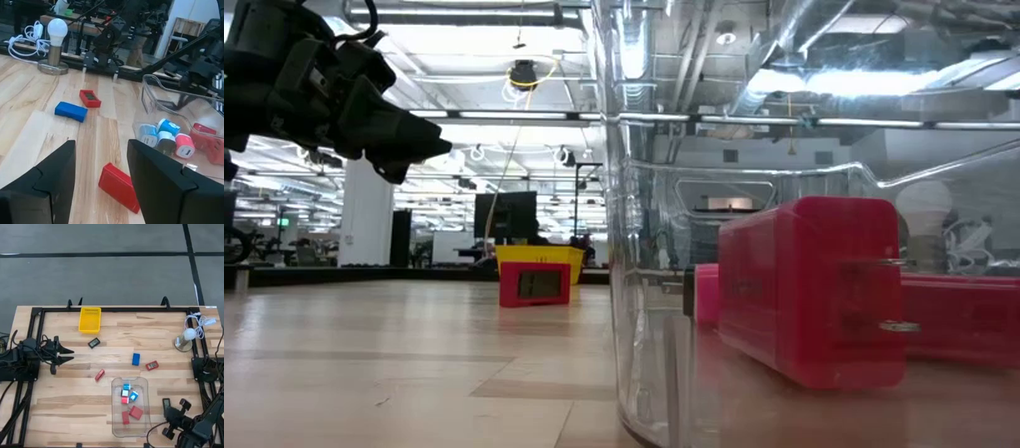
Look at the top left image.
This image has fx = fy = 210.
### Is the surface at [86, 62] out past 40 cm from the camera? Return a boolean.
true

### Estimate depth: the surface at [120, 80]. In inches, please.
About 28.5 in from the camera.

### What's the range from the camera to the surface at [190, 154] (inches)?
Roughly 15.5 in.

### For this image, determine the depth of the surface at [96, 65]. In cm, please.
Estimated at 73.1 cm.

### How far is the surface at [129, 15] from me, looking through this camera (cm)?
I'd estimate 65.3 cm.

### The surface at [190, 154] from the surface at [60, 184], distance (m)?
About 0.366 m apart.

